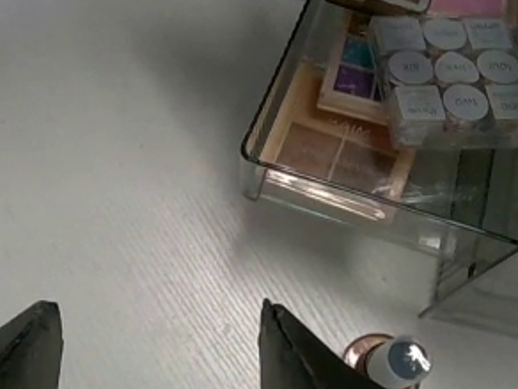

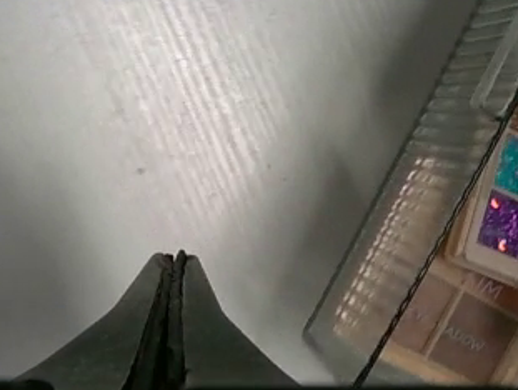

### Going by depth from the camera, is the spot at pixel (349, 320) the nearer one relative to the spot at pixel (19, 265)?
Yes.

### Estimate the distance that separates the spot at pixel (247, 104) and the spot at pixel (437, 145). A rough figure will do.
Approximately 8 cm.

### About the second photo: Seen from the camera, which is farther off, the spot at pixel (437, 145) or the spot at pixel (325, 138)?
The spot at pixel (325, 138).

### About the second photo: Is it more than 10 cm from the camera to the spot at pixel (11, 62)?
Yes.

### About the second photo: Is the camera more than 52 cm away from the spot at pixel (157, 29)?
No.

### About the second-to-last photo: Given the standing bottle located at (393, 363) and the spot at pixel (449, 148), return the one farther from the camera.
The spot at pixel (449, 148).

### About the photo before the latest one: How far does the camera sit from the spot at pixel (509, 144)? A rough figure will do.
Approximately 33 cm.

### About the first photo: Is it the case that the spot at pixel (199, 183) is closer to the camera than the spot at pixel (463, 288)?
No.

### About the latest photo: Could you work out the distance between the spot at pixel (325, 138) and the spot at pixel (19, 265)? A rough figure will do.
Approximately 13 cm.

